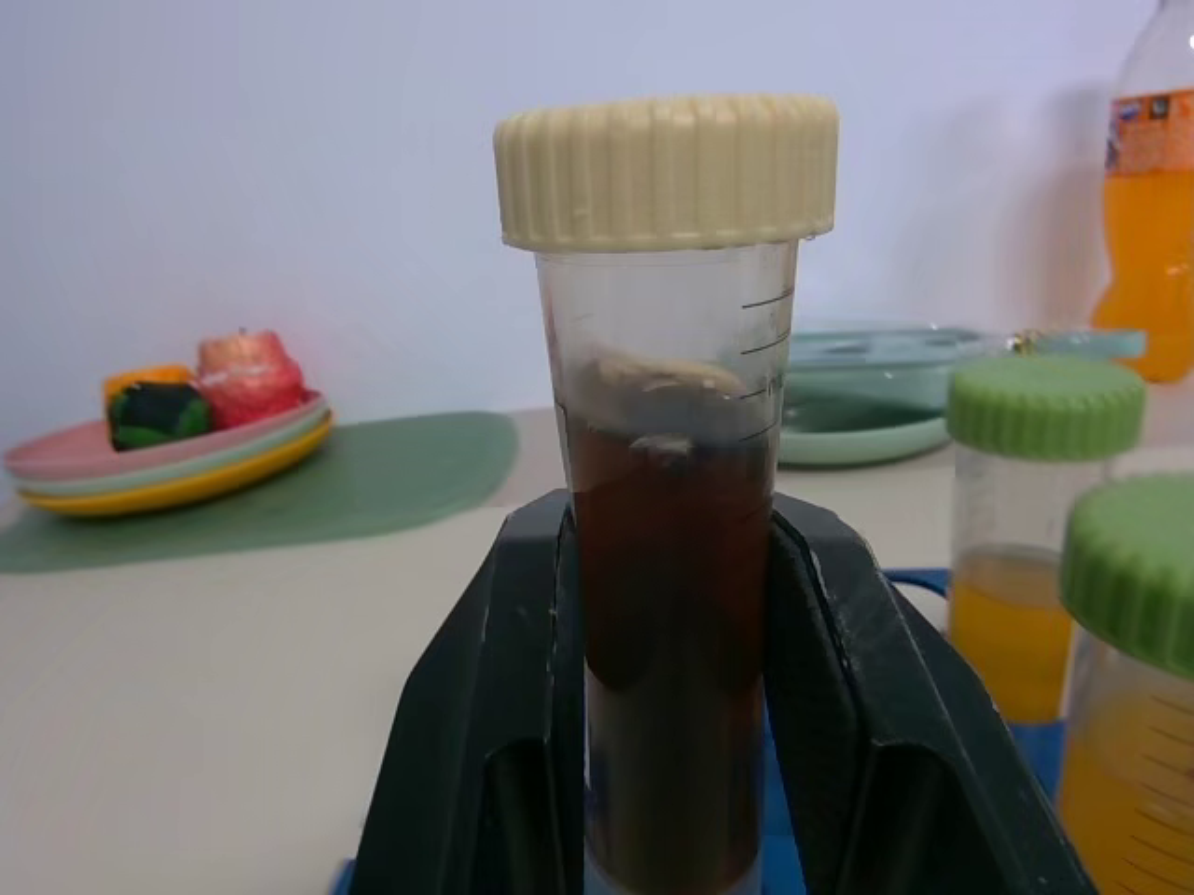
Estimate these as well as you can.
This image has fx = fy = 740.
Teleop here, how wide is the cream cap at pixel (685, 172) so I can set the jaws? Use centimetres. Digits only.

1.2

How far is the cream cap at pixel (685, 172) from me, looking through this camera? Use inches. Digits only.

2.4

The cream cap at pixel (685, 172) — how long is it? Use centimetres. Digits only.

3.1

